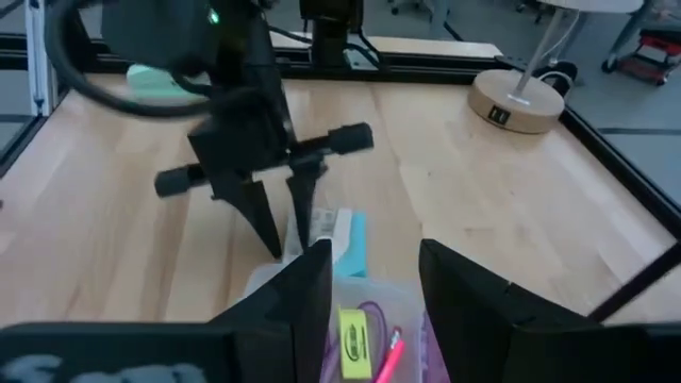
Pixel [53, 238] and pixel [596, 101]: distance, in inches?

120.6 inches

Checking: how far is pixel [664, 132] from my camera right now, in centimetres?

225.3 centimetres

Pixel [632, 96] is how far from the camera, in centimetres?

256.1 centimetres

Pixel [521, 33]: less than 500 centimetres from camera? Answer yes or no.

Yes

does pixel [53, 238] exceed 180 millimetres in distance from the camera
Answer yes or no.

Yes

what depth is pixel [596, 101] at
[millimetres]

2444 millimetres

